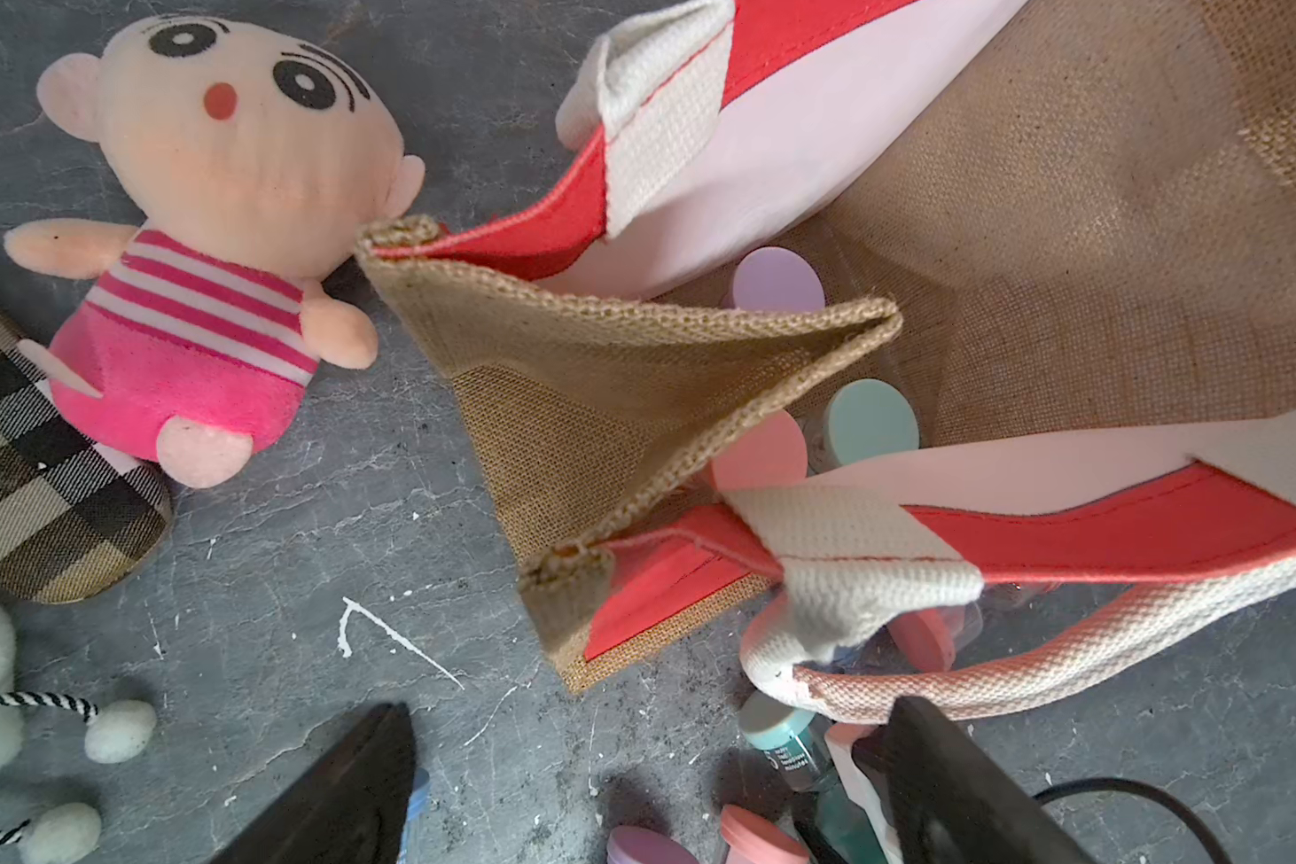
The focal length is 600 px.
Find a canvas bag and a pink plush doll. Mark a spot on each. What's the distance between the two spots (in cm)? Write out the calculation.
Canvas bag: pixel (1134, 226), depth ≈ 21.3 cm
Pink plush doll: pixel (253, 145), depth ≈ 22.7 cm
Difference across the image ≈ 32.7 cm
Depth difference = 22.7 - 21.3 = 1.4 cm
Total distance = √(difference across the image² + depth difference²) = √(32.7² + 1.4²) = 32.7 cm
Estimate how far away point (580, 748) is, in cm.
29.6
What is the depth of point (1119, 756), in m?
0.370
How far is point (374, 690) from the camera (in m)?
0.279
